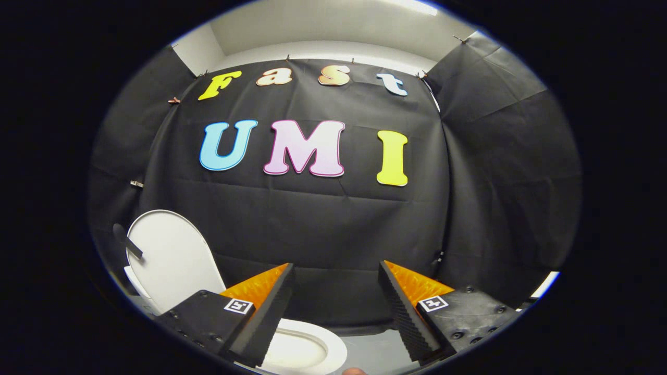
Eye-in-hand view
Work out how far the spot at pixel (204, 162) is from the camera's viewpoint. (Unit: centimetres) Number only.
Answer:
67.0
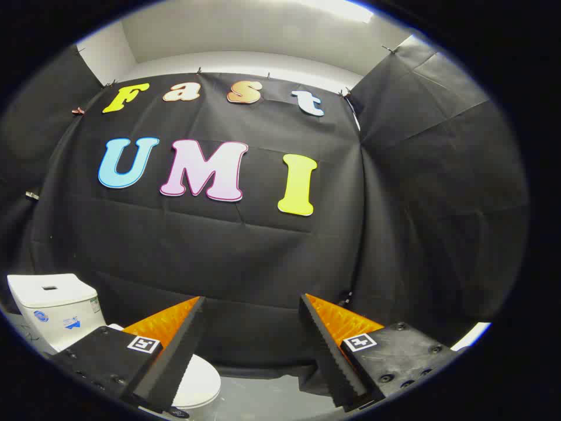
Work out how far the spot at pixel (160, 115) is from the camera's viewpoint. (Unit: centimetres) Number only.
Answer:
78.5
